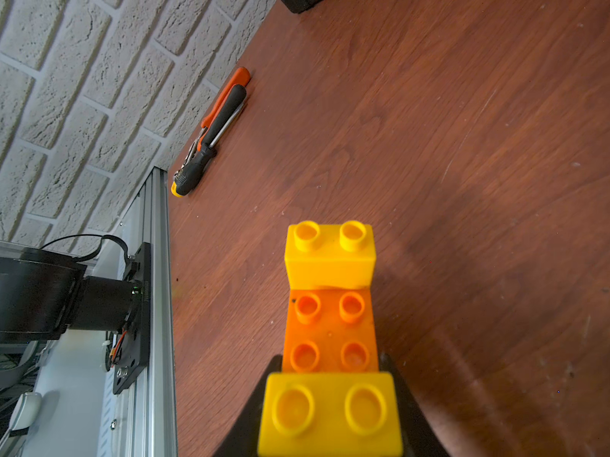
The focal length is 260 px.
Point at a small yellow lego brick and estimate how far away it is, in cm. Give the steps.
Location: (312, 405)
Edges: (262, 414), (397, 414)
Apparent span = 397 - 262 = 135 px
Actual span: about 3.0 cm
Distance from the camera = focal length * actual span / apparent span = 260 * 3.0 / 135 = 5.8 cm
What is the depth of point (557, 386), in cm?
9.1
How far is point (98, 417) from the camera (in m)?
0.32
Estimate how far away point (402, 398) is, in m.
0.07
